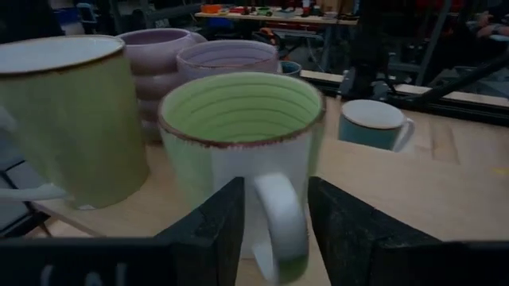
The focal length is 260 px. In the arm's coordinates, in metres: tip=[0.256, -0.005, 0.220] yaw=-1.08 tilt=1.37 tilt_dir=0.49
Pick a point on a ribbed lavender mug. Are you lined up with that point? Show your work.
Ribbed lavender mug: at (225, 56)
Spot straight below the gripper: (280, 190)
Error right in the picture ≈ -0.044 m
Error up in the picture ≈ 0.189 m
Picture right, in the arm's axes = (cos(yaw), sin(yaw)) = (cos(-1.08), sin(-1.08)) = (0.471, -0.882)
Picture up, in the arm's axes = (-sin(yaw), cos(yaw)) = (0.882, 0.471)
Move = error right × picture right + error up × picture up = -0.044 × (0.471, -0.882) + 0.189 × (0.882, 0.471) = (0.146, 0.128) m
Goal = tip + move = (0.256, -0.005) + (0.146, 0.128) = (0.402, 0.123) m
Length of the move = √(0.146² + 0.128²) = 0.194 m
Lined up (within 0.02 m)? 0.194 ≥ 0.02, so no
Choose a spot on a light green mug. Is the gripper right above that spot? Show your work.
Light green mug: at (69, 120)
Spot straight below the gripper: (280, 190)
Error right in the picture ≈ -0.131 m
Error up in the picture ≈ 0.064 m
Picture right, in the arm's axes = (cos(yaw), sin(yaw)) = (cos(-1.08), sin(-1.08)) = (0.471, -0.882)
Picture up, in the arm's axes = (-sin(yaw), cos(yaw)) = (0.882, 0.471)
Move = error right × picture right + error up × picture up = -0.131 × (0.471, -0.882) + 0.064 × (0.882, 0.471) = (-0.005, 0.146) m
Goal = tip + move = (0.256, -0.005) + (-0.005, 0.146) = (0.251, 0.141) m
Length of the move = √((-0.005)² + 0.146²) = 0.146 m
Lined up (within 0.02 m)? 0.146 ≥ 0.02, so no
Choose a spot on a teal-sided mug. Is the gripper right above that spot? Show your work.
Teal-sided mug: at (375, 125)
Spot straight below the gripper: (280, 190)
Error right in the picture ≈ 0.168 m
Error up in the picture ≈ 0.256 m
Picture right, in the arm's axes = (cos(yaw), sin(yaw)) = (cos(-1.08), sin(-1.08)) = (0.471, -0.882)
Picture up, in the arm's axes = (-sin(yaw), cos(yaw)) = (0.882, 0.471)
Move = error right × picture right + error up × picture up = 0.168 × (0.471, -0.882) + 0.256 × (0.882, 0.471) = (0.305, -0.028) m
Goal = tip + move = (0.256, -0.005) + (0.305, -0.028) = (0.561, -0.033) m
Length of the move = √(0.305² + (-0.028)²) = 0.306 m
Lined up (within 0.02 m)? 0.306 ≥ 0.02, so no
